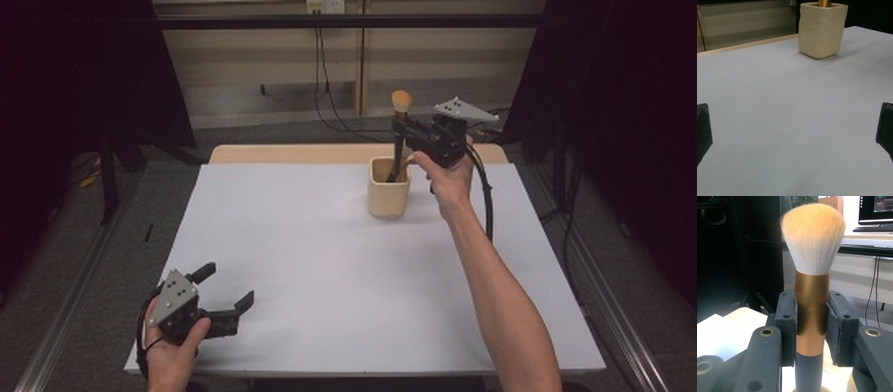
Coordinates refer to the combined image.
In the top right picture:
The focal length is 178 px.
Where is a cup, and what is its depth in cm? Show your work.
Position in the image: (822, 28)
Edge pixels: (798, 27), (842, 31)
Size in the image = √((842 − 798)² + (31 − 27)²) = 44 px
Real size ≈ 9.8 cm
Distance from the camera = focal length × real size / size in the image = 178 × 9.8 / 44 = 39.6 cm
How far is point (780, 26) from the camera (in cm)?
181.6
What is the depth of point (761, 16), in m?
1.645
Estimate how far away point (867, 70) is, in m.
0.362
